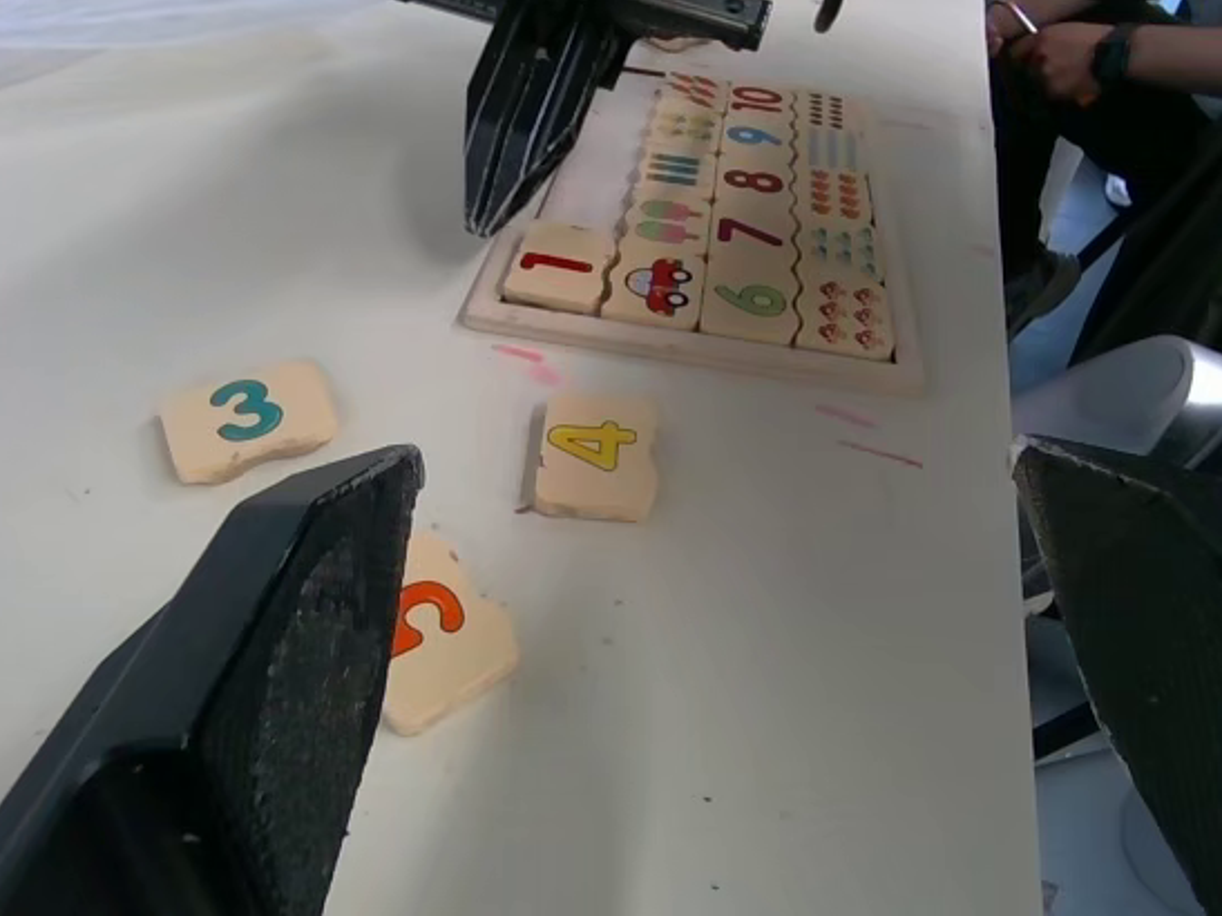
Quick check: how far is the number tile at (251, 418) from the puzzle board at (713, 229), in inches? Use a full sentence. The number tile at (251, 418) and the puzzle board at (713, 229) are 6.0 in apart.
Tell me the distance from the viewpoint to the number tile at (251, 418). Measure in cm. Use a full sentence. From the lens, the number tile at (251, 418) is about 20.7 cm away.
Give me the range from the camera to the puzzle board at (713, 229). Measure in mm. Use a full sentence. The puzzle board at (713, 229) sits 288 mm from the camera.
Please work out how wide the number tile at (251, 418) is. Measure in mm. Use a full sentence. In reality, the number tile at (251, 418) is 37 mm wide.
